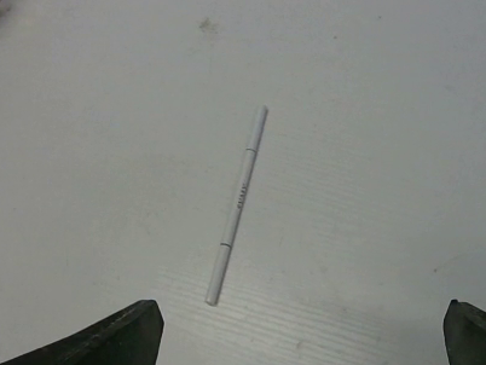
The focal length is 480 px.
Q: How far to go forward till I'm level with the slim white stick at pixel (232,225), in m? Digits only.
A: 0.138
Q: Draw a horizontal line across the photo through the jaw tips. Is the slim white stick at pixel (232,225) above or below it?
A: above
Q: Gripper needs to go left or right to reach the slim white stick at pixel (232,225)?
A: left
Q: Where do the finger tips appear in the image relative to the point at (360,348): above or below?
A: above
